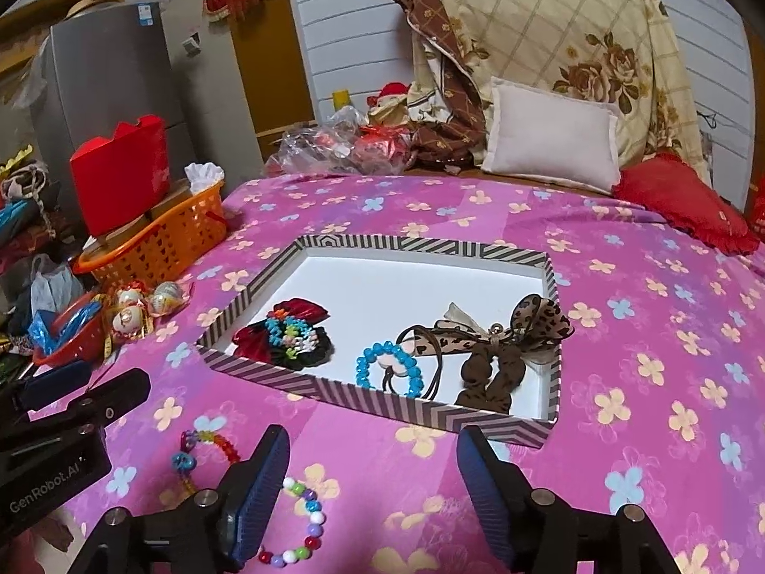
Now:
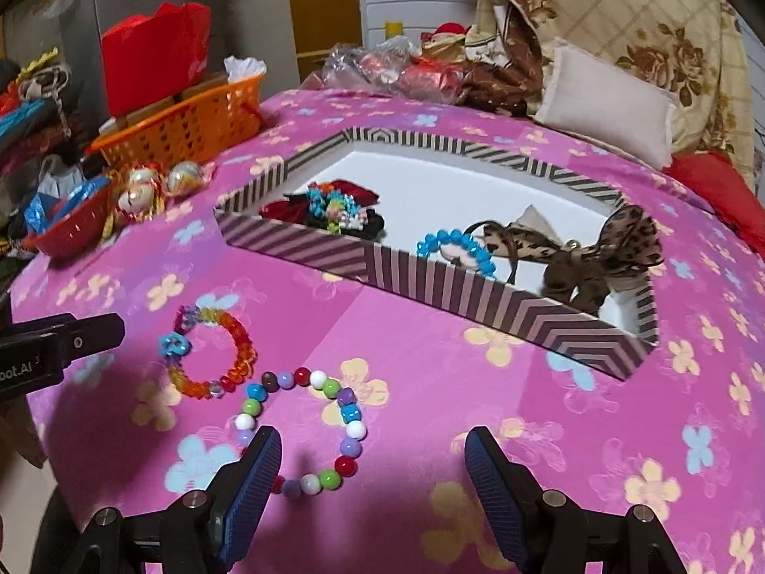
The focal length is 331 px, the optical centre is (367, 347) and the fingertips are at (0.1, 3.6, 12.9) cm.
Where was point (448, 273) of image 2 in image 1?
[373, 395]
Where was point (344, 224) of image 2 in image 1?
[299, 348]
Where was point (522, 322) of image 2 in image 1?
[437, 421]
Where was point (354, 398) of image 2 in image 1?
[315, 495]
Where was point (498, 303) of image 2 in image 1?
[415, 411]
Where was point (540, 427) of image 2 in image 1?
[457, 500]
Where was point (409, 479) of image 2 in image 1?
[358, 546]
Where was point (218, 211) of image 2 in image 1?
[198, 345]
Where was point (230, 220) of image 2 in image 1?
[209, 353]
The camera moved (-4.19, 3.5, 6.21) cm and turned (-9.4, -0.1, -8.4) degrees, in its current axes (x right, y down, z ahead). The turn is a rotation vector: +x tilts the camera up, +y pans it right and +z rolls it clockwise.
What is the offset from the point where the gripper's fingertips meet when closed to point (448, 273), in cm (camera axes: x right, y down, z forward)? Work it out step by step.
In image 1: (373, 395)
Lens distortion: small
Without the rotation = (373, 395) rotated by (9.4, 0.1, 8.4) degrees = (370, 341)
Shift in x = 370 - 448 = -78 px
Pixels from centre = 370 - 367 = 3 px
Depth = (focal length * move right - pixels from centre * move ahead) / shift = (331 * (-4.19) - 3 * 6.21) / (-78) = (-1386.89 - 18.63) / (-78) = -1405.52 / (-78) = 18.0 cm
Right of the camera ~ 4.6 cm
Down from the camera ~ -4.2 cm
From the fingertips = (right, down, depth) - fingertips = (4.6, -4.2, 18.0) - (0.1, 3.6, 12.9) = (4.5, -7.8, 5.1) cm
Between the fingers? no
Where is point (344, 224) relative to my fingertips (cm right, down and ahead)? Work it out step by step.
In image 1: (299, 348)
Lens distortion: too large to triangulate
Estimated depth ~ 24.1 cm
Right of the camera ~ -1.8 cm
Down from the camera ~ -9.5 cm
From the fingertips = (right, down, depth) - fingertips = (-1.8, -9.5, 24.1) - (0.1, 3.6, 12.9) = (-1.9, -13.1, 11.2) cm
Between the fingers? no
